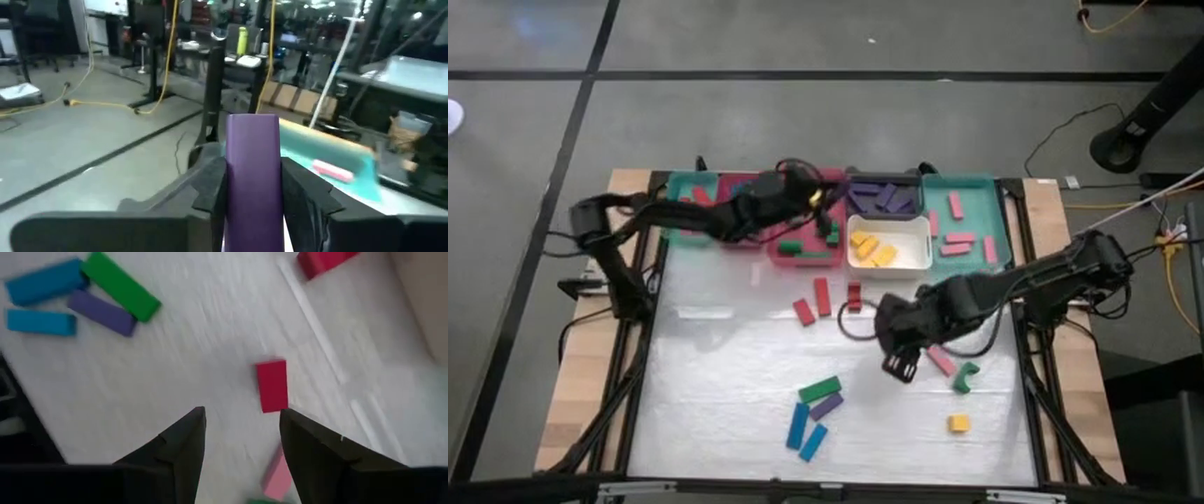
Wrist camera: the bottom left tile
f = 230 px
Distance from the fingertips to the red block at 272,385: 151 mm.
